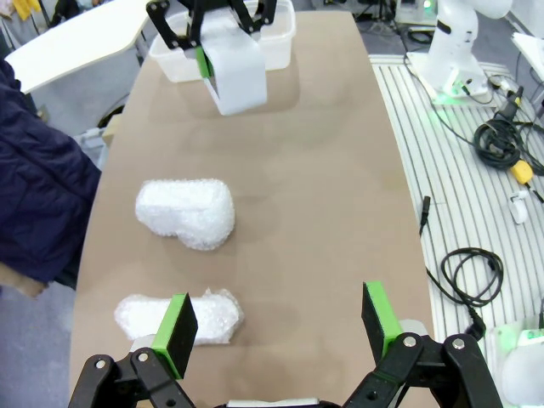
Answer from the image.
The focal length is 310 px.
Report the depth value at the point at <75, 325>. (Unit: metres)
Answer: 0.440
Please tell me the depth of the point at <214, 194> as seen from the camera. (Unit: metres)
Answer: 0.432
From the camera, how far is the point at <243, 22> (metres)?
Answer: 0.276
What is the direct line distance between the point at <214, 194> and the point at <218, 314> (metres)?
Answer: 0.168
